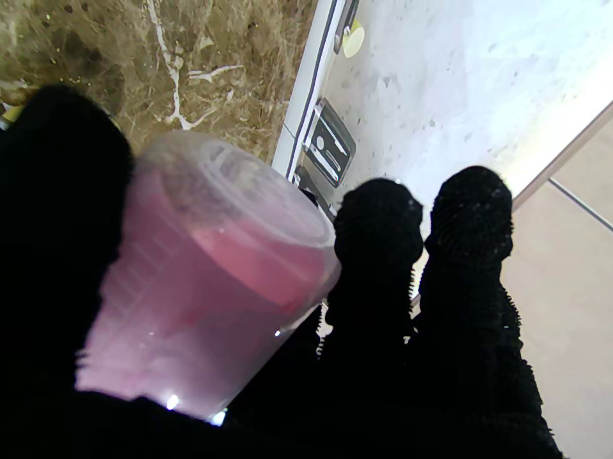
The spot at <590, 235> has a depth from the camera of 30.8 cm.
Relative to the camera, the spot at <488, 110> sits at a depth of 33.0 cm.
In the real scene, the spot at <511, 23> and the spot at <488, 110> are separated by 7.5 cm, point to point.
